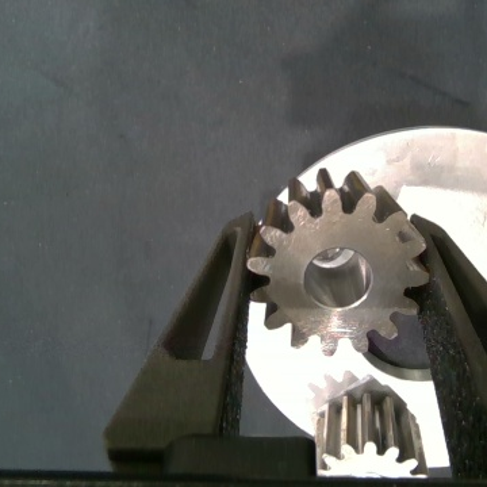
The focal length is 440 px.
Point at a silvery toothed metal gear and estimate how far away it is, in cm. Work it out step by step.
Pixel: (337, 245)
Edge pixels: (285, 324), (394, 200)
Apparent size = sqrt((394 - 285)**2 + (324 - 200)**2) = 165 px
True size ~ 4.0 cm
Distance = focal length * true size / apparent size = 440 * 4.0 / 165 = 10.7 cm
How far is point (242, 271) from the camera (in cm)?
9.8
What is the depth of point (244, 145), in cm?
15.0
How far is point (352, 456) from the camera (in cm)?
14.5
